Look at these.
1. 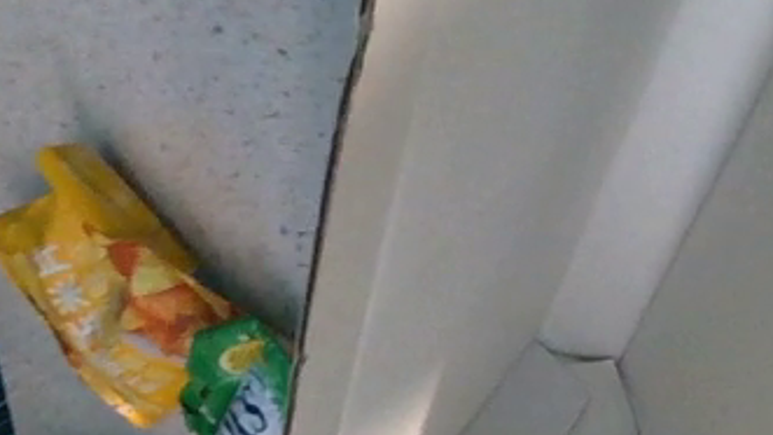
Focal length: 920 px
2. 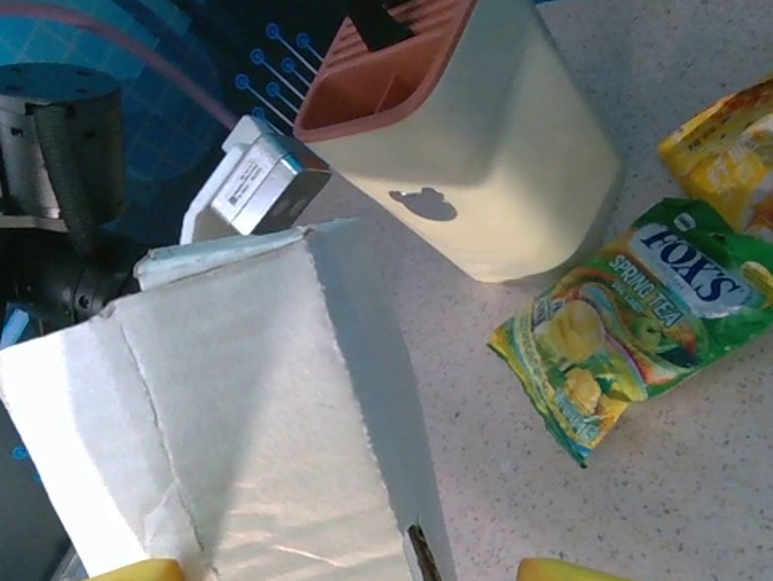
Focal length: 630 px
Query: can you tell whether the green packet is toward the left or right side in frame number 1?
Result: Left.
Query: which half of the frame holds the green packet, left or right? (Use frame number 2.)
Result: Right.
